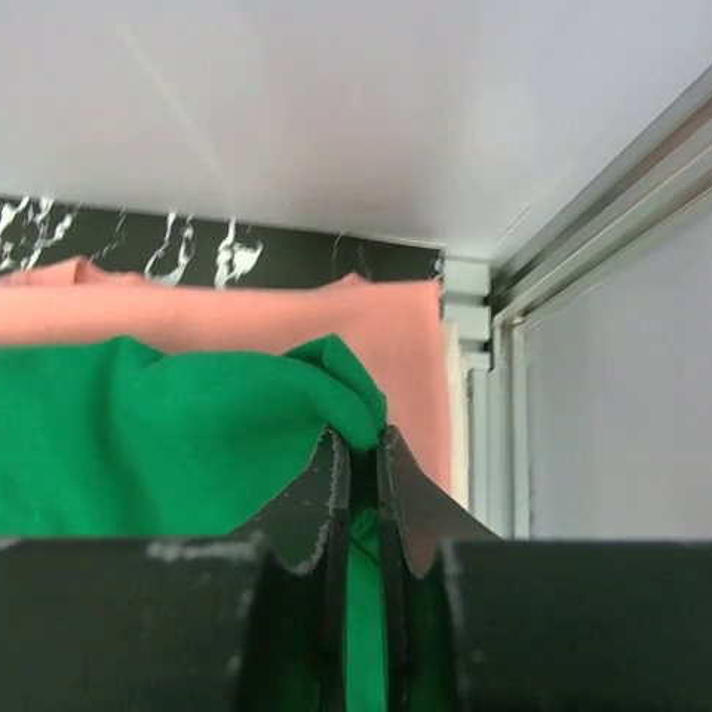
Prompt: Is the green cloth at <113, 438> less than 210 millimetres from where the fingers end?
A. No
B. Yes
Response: B

